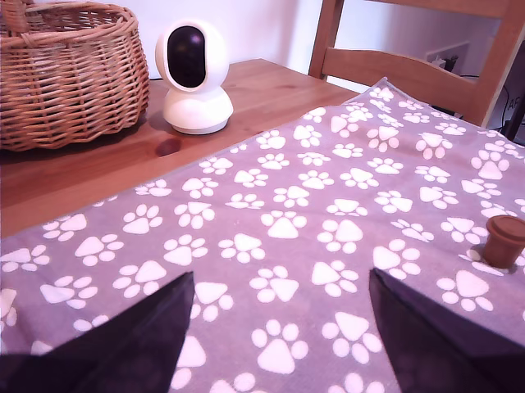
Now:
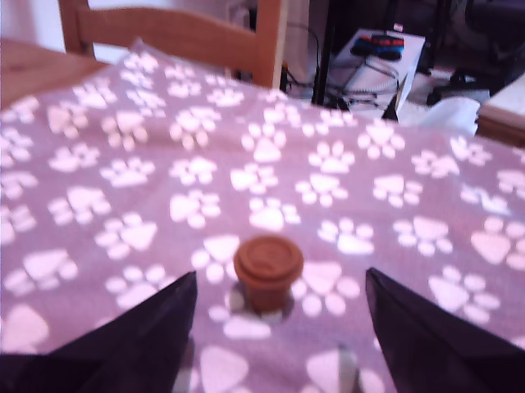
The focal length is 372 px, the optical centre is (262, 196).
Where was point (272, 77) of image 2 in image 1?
[482, 119]
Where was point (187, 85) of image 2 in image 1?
[418, 114]
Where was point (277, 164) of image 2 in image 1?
[499, 182]
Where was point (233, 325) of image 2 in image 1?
[477, 264]
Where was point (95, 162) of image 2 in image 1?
[361, 155]
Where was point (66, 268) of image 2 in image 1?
[360, 209]
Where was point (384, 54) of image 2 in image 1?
out of view
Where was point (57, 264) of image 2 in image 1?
[354, 206]
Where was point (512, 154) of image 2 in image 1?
out of view
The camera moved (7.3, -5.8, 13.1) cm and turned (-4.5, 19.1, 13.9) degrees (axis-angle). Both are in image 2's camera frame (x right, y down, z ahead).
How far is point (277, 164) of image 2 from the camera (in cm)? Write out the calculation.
In image 1: (499, 182)
Lens distortion: small
Corrected for the turn = (499, 182) rotated by (4.5, -19.1, -13.9) degrees = (341, 120)
Parallax in x = 341 - 277 = 64 px
Pixels from centre = 341 - 262 = 79 px
Depth = (focal length * move right - pixels from centre * move ahead) / parallax = (372 * 7.3 - 79 * 13.1) / 64 = (2715.6 - 1034.9) / 64 = 1680.7 / 64 = 26.3 cm
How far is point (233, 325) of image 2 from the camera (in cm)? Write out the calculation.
In image 1: (477, 264)
Lens distortion: small
Corrected for the turn = (477, 264) rotated by (4.5, -19.1, -13.9) degrees = (339, 195)
Parallax in y = 195 - 325 = -130 px
Pixels from centre = 195 - 196 = -1 px
Depth = (focal length * move down - pixels from centre * move ahead) / parallax = (372 * (-5.8) - (-1) * 13.1) / (-130) = (-2157.6 - (-13.1)) / (-130) = -2144.5 / (-130) = 16.5 cm
